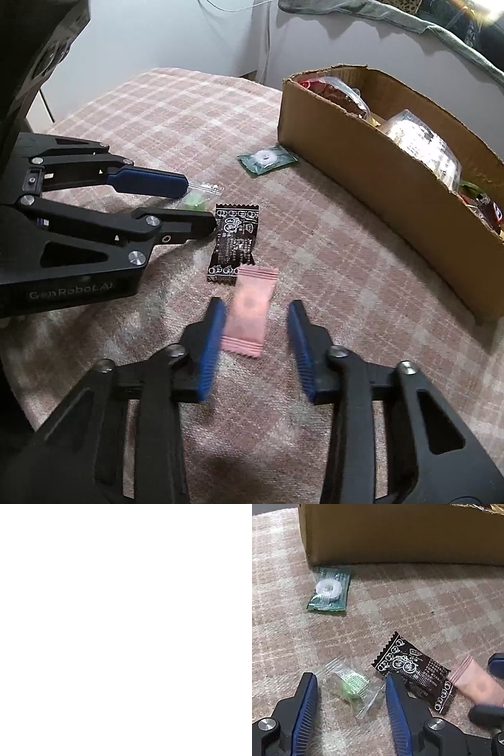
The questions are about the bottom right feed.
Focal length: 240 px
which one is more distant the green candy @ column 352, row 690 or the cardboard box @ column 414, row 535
cardboard box
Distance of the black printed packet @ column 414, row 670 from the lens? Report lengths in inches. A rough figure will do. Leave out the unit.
5
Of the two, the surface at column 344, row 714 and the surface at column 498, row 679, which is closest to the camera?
surface at column 344, row 714
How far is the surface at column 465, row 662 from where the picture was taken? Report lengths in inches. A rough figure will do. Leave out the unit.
6
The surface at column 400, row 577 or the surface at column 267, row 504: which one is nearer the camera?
surface at column 400, row 577
